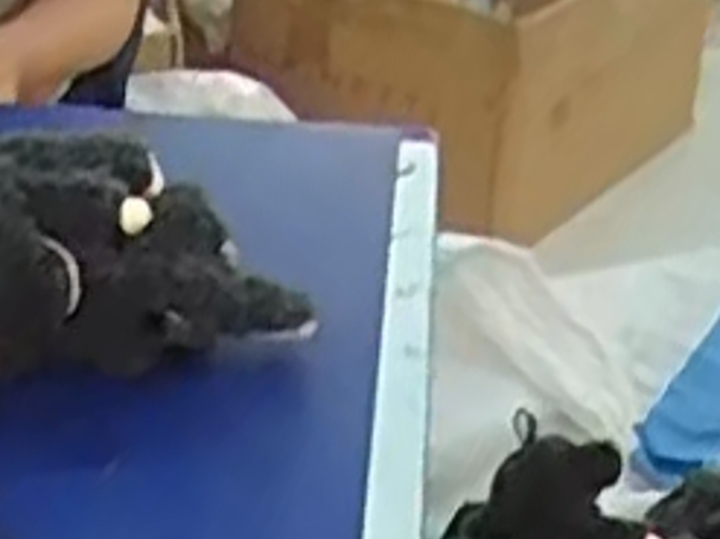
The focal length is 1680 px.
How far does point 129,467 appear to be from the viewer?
57.6cm

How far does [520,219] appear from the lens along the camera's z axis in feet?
6.11

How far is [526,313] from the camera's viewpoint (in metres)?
1.48

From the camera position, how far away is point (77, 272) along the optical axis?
1.933 feet

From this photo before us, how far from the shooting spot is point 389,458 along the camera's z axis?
600mm

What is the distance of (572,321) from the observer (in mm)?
1499

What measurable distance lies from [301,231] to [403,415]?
129 mm

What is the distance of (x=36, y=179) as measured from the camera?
60.2 centimetres

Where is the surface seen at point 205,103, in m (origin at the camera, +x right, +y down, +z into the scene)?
(-0.142, -0.153, 1.542)

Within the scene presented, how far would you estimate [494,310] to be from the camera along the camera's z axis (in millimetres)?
1480

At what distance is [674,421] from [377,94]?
484 mm

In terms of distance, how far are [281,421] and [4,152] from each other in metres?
0.14

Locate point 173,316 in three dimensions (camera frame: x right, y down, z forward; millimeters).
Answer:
(-65, 16, 582)

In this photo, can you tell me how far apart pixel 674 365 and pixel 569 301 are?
0.11 m

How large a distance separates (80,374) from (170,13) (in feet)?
3.63

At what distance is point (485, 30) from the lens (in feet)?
5.27

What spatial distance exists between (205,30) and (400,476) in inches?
46.96

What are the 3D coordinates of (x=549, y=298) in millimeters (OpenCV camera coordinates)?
(168, 26, 1494)
